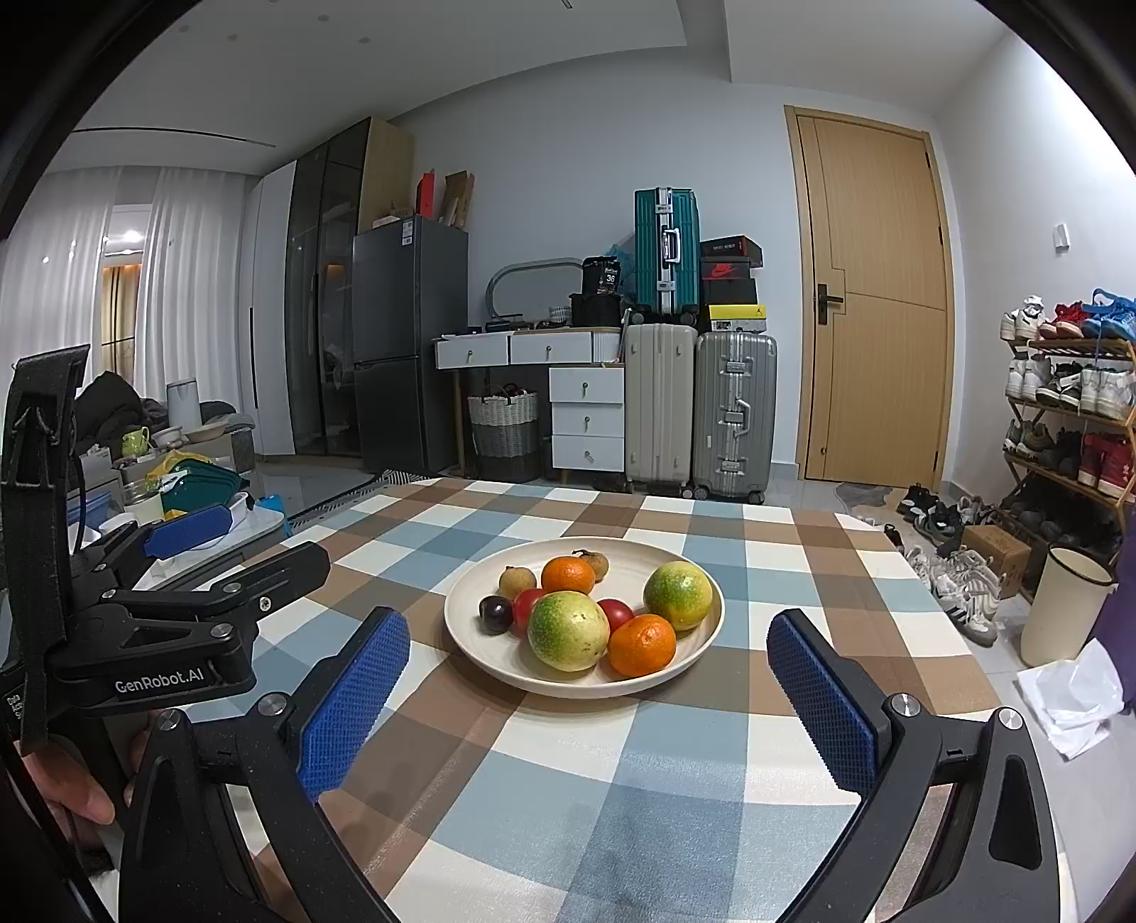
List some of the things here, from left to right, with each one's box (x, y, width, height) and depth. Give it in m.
gray refrigerator: [352, 217, 116, 258], 1.948 m
beige plate: [444, 537, 279, 162], 0.270 m
woven laundry basket: [468, 392, 72, 90], 2.047 m
dark purple fruit: [479, 595, 34, 40], 0.288 m
brown round fruit: [499, 567, 38, 33], 0.327 m
red tomato: [513, 588, 34, 46], 0.288 m
green round fruit: [527, 591, 83, 81], 0.237 m
brown round fruit: [540, 556, 56, 38], 0.320 m
red tomato: [598, 599, 36, 34], 0.276 m
brown round fruit: [608, 614, 69, 63], 0.237 m
silver suitcase: [625, 324, 72, 162], 1.779 m
teal suitcase: [635, 187, 66, 137], 1.663 m
green round fruit: [644, 561, 70, 70], 0.276 m
silver suitcase: [692, 332, 85, 171], 1.683 m

